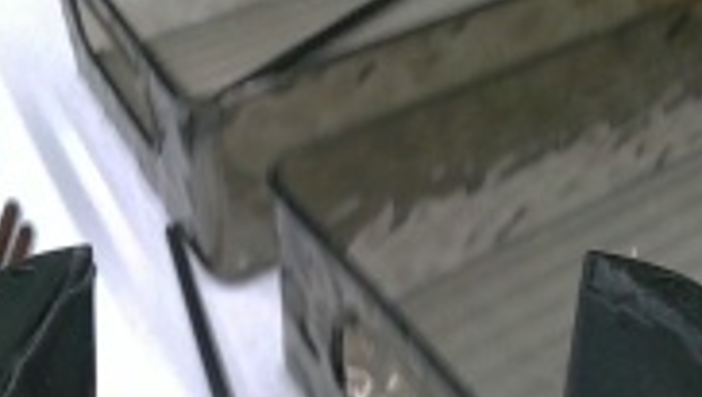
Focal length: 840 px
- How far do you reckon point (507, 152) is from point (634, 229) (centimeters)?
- Just about 6.6 cm.
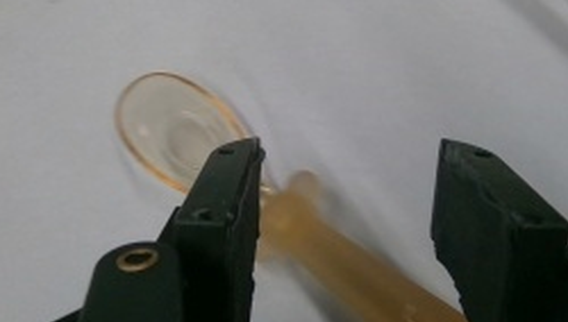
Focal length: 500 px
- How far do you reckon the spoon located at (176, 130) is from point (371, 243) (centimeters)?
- Just about 6.6 cm.
